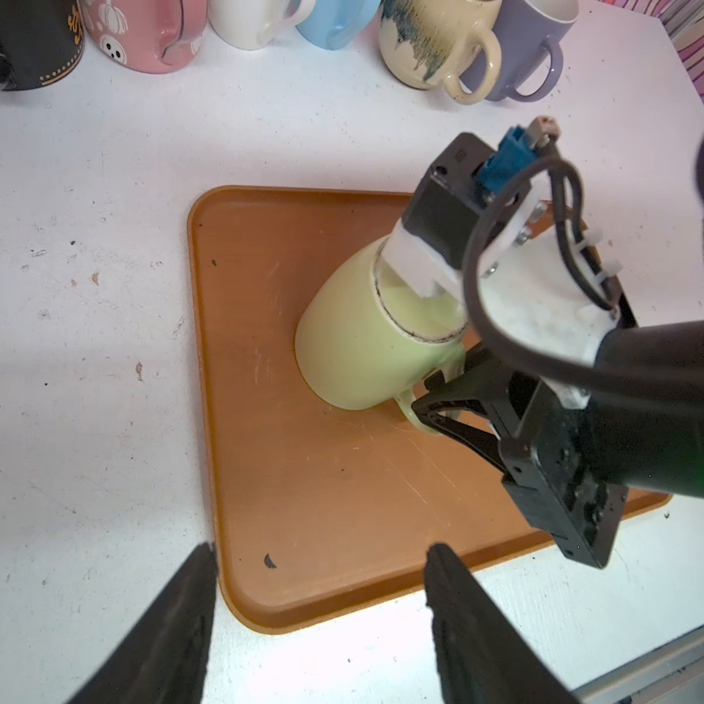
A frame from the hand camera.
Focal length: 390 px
(1) Which way is the pale green mug near x=364, y=347 from the fingertips, left or right, and how far?
a: right 23 mm
b: left 23 mm
Solution: a
(2) Looking at the image, how far left or right of the fingertips is the brown tray near x=304, y=488?
Solution: left 10 mm
(3) How far should the end effector advance along its axis to be level with the brown tray near x=304, y=488?
a: 70 mm
b: 121 mm
Solution: b
